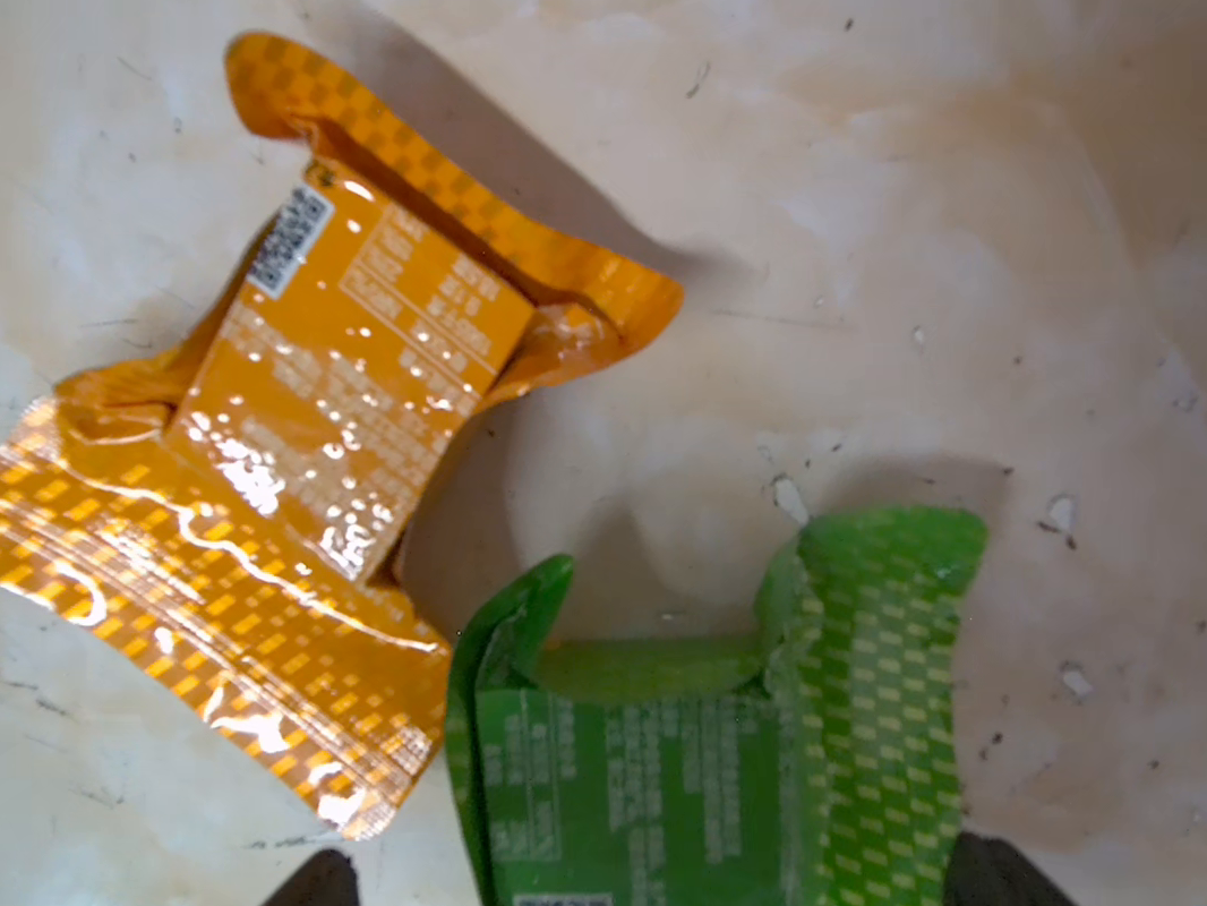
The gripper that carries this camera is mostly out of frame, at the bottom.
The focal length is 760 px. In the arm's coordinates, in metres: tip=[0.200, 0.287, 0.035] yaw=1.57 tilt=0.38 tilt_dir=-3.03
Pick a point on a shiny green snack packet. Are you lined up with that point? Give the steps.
Shiny green snack packet: at (712, 763)
Going straight down, the gripper lands at: (664, 863)
Error right in the image ≈ 0.006 m
Error up in the image ≈ 0.013 m
Image right, in the arm's axes = (cos(yaw), sin(yaw)) = (cos(1.57), sin(1.57)) = (0.001, 1.000)
Image up, in the arm's axes = (-sin(yaw), cos(yaw)) = (-1.000, 0.001)
Move = error right · image right + error up · image up = 0.006 · (0.001, 1.000) + 0.013 · (-1.000, 0.001) = (-0.013, 0.006) m
New position = tip + move = (0.200, 0.287) + (-0.013, 0.006) = (0.187, 0.293) m
Length of the move = √((-0.013)² + 0.006²) = 0.014 m
Lined up (within 0.02 m)? 0.014 < 0.02, so yes
